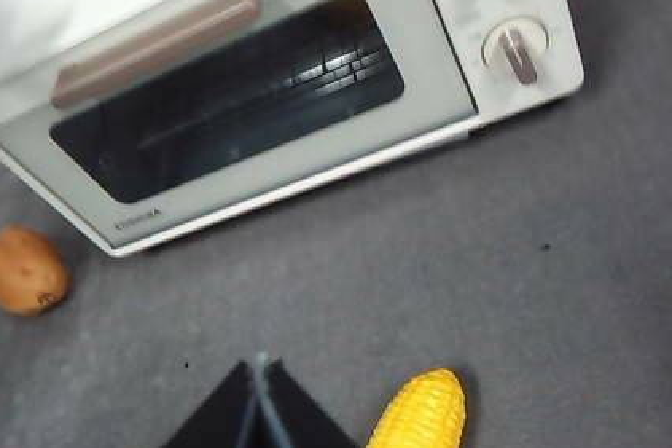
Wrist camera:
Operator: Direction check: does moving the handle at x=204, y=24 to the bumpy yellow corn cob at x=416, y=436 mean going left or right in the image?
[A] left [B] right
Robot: B
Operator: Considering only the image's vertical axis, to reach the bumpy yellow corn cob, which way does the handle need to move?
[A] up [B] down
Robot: B
